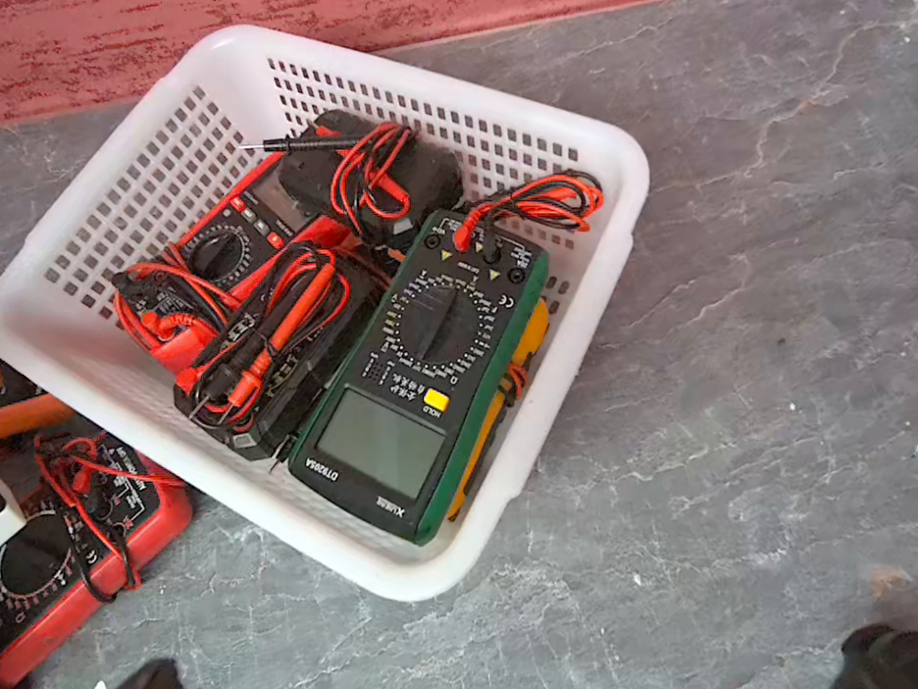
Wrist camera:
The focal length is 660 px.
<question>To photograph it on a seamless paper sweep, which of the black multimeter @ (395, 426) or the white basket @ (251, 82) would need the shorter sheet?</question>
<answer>The black multimeter</answer>
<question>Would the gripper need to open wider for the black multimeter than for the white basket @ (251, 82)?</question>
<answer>No</answer>
